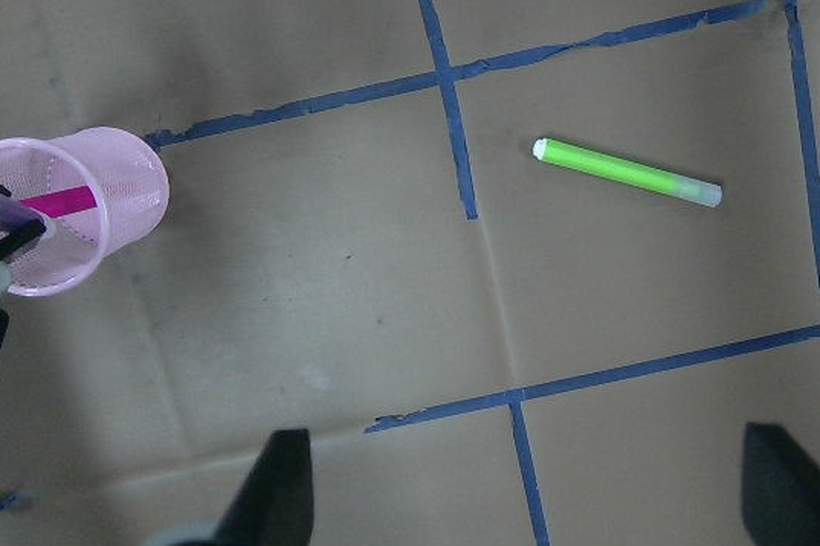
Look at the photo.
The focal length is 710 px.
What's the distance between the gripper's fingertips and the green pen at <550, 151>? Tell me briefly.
Approximately 33.1 cm.
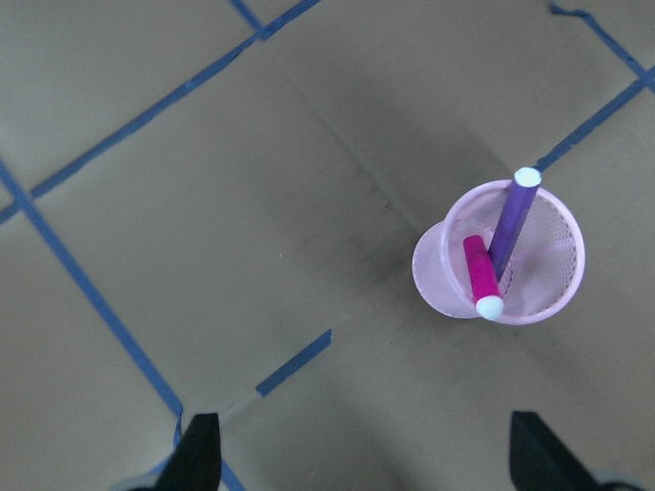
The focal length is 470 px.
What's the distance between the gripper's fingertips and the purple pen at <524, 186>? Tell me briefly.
Approximately 14.8 cm.
